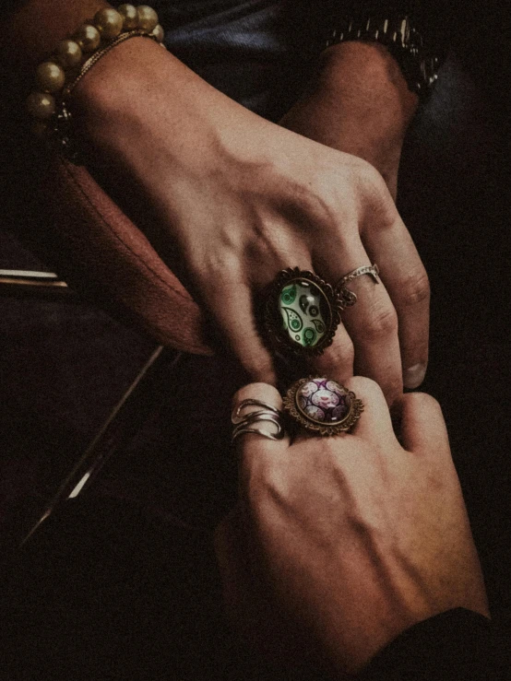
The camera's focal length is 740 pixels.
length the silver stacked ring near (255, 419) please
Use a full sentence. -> The longest visible dimension of the silver stacked ring near (255, 419) is 2 cm.
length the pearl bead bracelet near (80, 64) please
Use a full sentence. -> The longest visible dimension of the pearl bead bracelet near (80, 64) is 6 cm.
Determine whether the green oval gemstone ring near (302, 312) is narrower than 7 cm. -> yes
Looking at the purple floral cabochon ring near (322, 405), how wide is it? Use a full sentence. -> The estimated width of the purple floral cabochon ring near (322, 405) is 3 cm.
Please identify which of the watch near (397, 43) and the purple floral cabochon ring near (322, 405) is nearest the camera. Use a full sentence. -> Depth-wise, of the watch near (397, 43) and the purple floral cabochon ring near (322, 405), the nearer is the purple floral cabochon ring.
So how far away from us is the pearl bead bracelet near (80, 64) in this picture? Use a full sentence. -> In camera coordinates, the pearl bead bracelet near (80, 64) has a depth of 28 cm.
